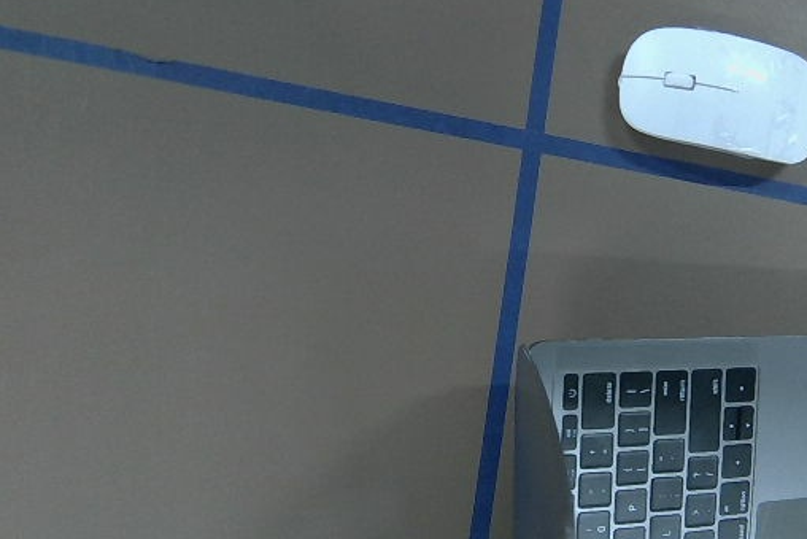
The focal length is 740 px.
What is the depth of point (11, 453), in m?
0.330
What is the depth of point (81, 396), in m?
0.335
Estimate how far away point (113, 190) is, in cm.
33.6
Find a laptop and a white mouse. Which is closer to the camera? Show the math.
Laptop: at (709, 484), depth ≈ 33.8 cm
White mouse: at (741, 96), depth ≈ 37.3 cm
Compare the depths: 33.8 < 37.3
Closer to the camera: laptop
